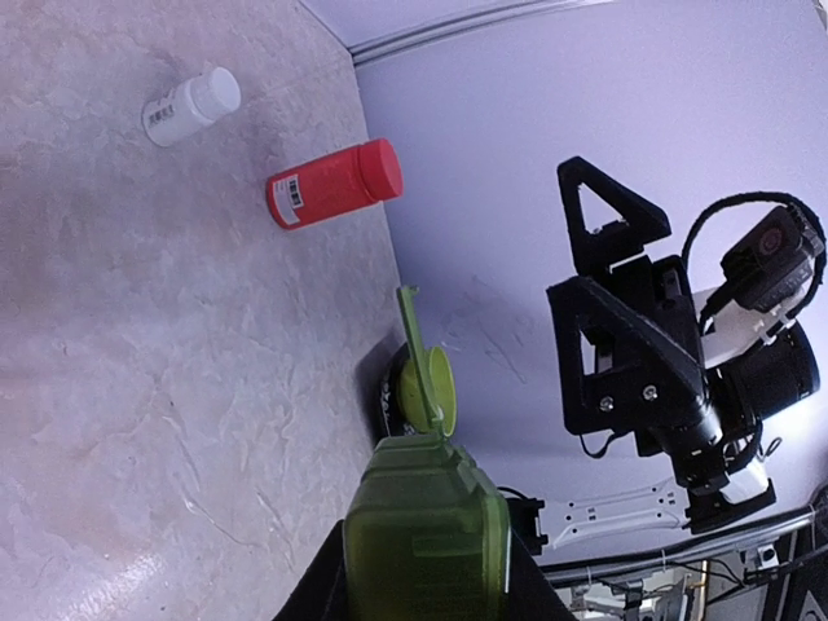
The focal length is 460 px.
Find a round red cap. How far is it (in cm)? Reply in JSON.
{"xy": [381, 171], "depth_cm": 33.8}
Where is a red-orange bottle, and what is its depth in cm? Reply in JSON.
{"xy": [343, 181], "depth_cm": 34.6}
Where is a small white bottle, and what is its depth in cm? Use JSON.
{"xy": [208, 96], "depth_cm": 22.0}
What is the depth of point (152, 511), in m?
0.19
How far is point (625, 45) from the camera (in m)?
0.63
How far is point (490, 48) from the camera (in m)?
0.69
